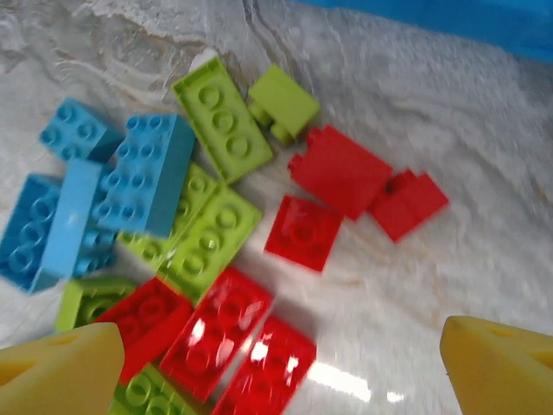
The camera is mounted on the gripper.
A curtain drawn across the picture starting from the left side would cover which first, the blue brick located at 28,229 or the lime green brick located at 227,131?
The blue brick
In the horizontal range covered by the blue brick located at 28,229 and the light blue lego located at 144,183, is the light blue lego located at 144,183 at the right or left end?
Right
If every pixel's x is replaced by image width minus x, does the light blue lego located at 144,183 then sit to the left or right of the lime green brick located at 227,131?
Right
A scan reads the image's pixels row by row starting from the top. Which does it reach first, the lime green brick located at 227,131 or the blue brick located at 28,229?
The lime green brick
